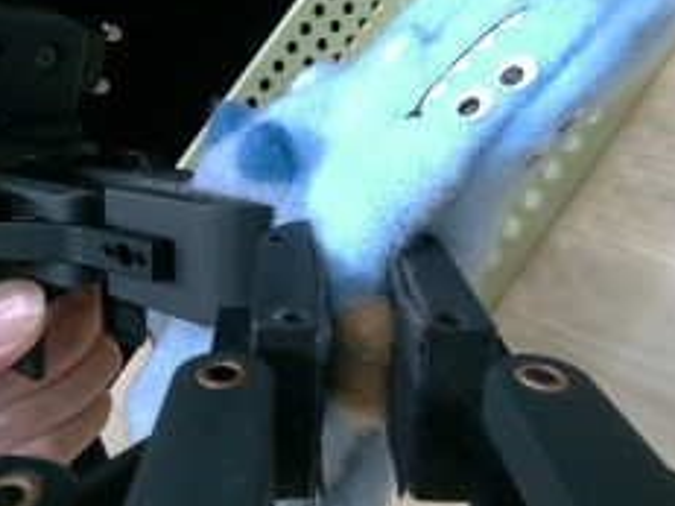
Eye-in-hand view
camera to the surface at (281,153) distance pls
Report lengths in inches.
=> 4 inches
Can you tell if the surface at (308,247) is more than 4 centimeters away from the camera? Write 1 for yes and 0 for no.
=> 1
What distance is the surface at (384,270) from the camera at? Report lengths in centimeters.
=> 9 centimeters
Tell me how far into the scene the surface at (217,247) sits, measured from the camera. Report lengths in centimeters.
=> 12 centimeters
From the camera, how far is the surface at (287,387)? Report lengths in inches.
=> 3 inches
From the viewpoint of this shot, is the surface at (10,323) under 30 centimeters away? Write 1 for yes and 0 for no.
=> 1
